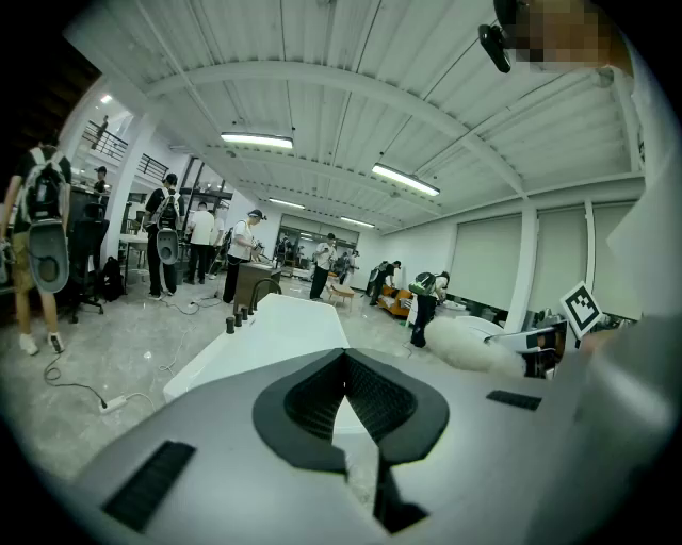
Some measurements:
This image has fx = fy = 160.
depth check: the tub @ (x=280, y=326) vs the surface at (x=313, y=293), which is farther surface at (x=313, y=293)
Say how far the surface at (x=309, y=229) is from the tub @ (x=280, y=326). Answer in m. 4.700
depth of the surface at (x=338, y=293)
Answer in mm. 3631
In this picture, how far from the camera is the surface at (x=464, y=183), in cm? 225.0
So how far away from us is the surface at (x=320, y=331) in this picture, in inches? 44.1
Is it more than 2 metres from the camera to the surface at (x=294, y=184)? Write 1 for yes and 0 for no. 1
